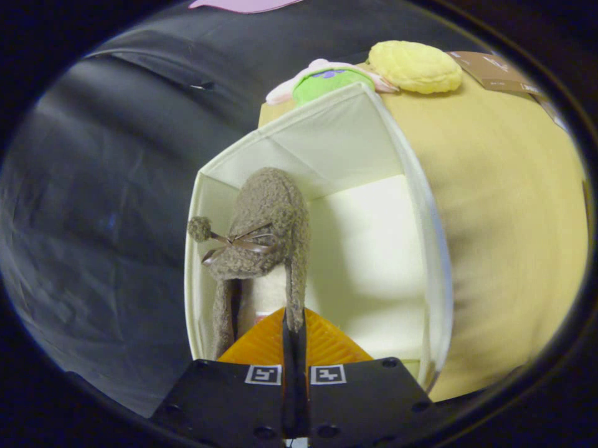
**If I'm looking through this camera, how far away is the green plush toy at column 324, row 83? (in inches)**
It's roughly 9.4 in from the lens.

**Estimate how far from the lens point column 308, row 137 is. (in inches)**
About 6.7 in from the camera.

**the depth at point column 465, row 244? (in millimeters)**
Roughly 177 mm from the viewpoint.

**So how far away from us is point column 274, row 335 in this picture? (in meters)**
About 0.101 m.

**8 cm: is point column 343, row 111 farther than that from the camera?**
yes

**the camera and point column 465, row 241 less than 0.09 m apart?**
no

